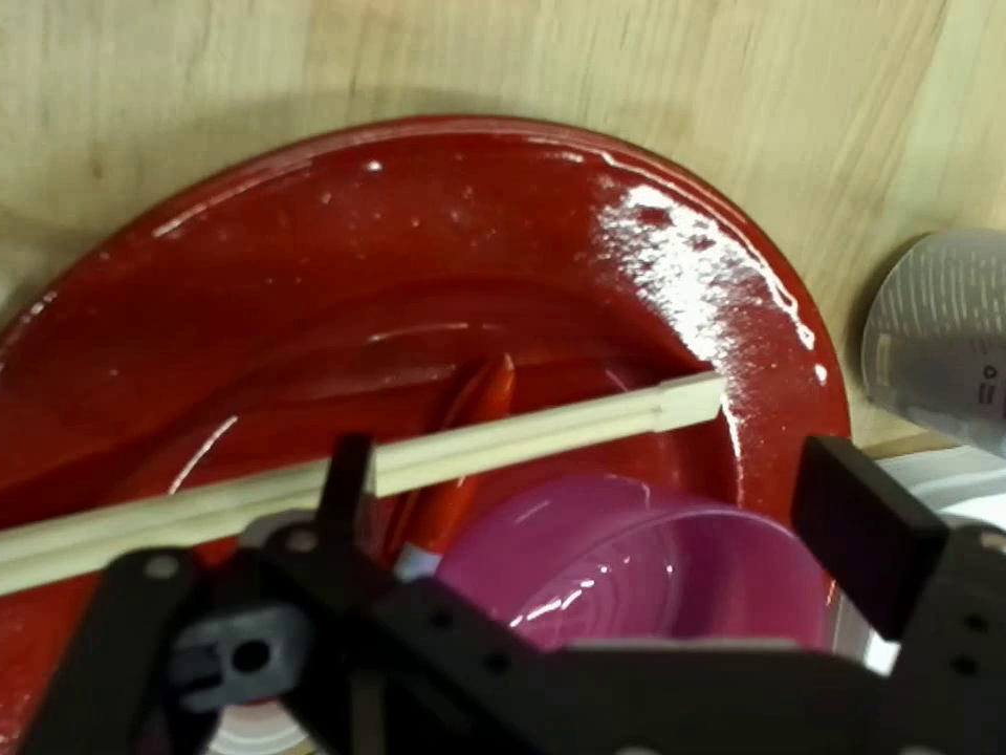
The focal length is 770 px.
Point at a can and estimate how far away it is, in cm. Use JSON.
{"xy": [1000, 346], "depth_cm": 20.7}
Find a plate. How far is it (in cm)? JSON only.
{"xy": [361, 230], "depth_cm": 15.9}
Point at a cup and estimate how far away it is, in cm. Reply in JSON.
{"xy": [633, 565], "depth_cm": 23.4}
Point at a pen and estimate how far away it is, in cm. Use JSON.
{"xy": [445, 515], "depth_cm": 19.5}
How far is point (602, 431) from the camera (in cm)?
19.7
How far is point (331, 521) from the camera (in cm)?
12.1
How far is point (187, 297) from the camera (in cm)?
15.0
